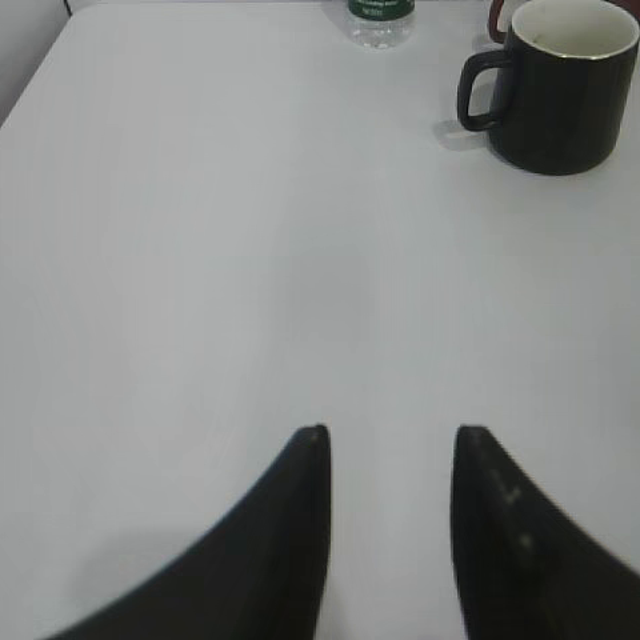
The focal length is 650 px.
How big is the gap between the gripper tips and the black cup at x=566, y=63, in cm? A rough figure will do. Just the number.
35

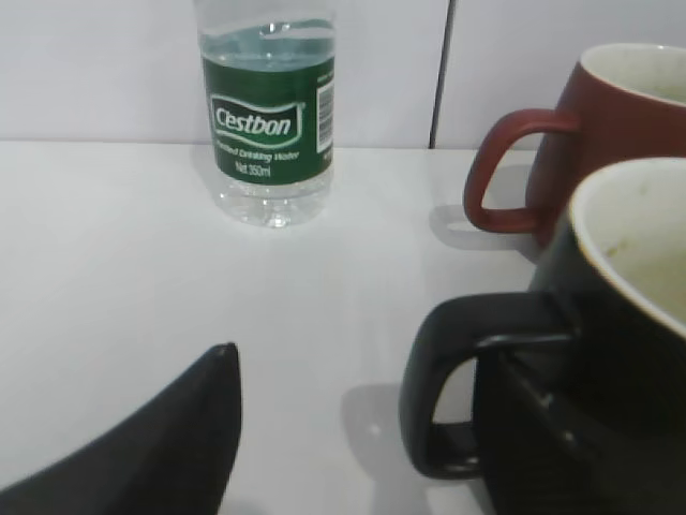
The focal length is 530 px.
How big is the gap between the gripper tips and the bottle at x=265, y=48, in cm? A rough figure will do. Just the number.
14

